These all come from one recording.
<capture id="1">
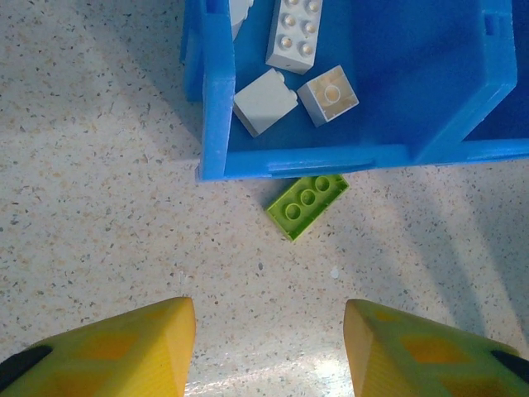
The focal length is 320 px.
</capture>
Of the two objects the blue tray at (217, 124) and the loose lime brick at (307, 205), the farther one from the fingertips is the loose lime brick.
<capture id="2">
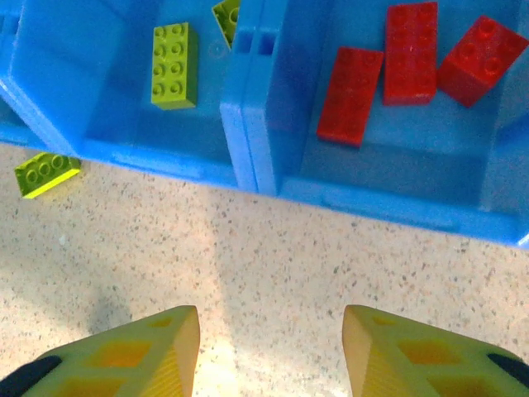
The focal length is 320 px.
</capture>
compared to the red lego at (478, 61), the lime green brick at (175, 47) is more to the left in this shot.
